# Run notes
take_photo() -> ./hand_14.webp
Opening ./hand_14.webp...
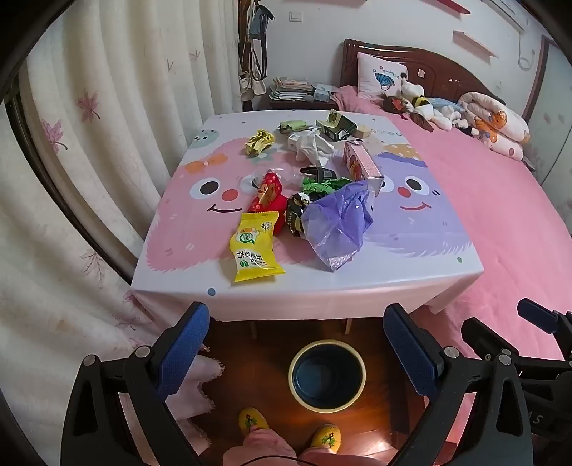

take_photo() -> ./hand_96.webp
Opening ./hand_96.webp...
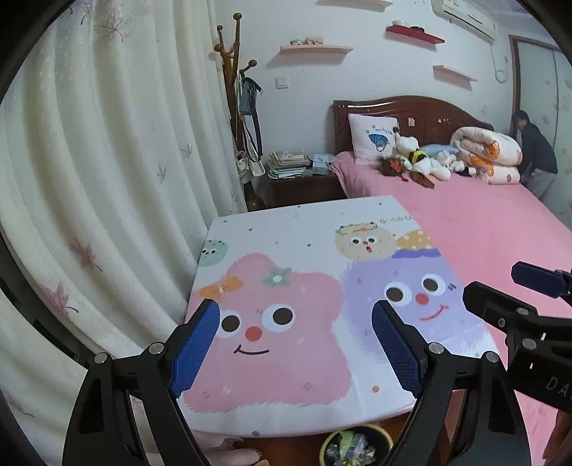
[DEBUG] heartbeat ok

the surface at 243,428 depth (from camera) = 321 mm
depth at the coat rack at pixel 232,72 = 1224 mm
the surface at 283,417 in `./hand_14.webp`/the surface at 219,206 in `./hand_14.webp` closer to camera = the surface at 219,206 in `./hand_14.webp`
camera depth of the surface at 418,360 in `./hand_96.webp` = 70 mm
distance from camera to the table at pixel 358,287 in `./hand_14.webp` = 320 mm
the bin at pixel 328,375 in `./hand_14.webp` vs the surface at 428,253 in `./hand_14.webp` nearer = the surface at 428,253 in `./hand_14.webp`
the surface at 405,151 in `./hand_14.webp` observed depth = 552 mm
